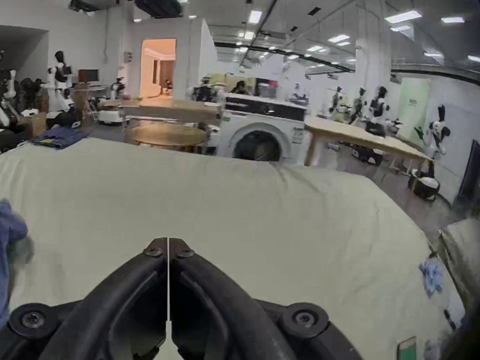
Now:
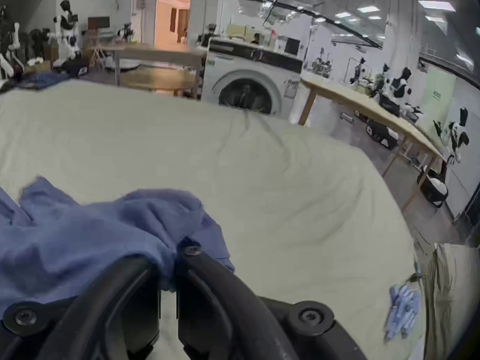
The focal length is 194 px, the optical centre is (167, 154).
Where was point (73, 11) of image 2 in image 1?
[66, 62]
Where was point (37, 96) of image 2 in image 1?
[58, 155]
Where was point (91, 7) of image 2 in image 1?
[80, 58]
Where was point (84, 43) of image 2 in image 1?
[75, 96]
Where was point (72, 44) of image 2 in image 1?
[66, 96]
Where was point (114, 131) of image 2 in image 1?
[180, 197]
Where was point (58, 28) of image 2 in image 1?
[52, 80]
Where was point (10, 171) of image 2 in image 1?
[83, 253]
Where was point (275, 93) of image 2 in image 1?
[284, 141]
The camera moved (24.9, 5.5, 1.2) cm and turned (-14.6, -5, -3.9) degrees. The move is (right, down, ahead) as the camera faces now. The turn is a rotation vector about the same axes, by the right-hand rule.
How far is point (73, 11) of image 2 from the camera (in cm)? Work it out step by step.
Same point in image 1: (66, 62)
Lens distortion: too large to triangulate
Depth by eye ≈ 374.6 cm
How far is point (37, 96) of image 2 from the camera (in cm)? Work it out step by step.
Same point in image 1: (58, 155)
Lens distortion: too large to triangulate
Depth by eye ≈ 81.3 cm
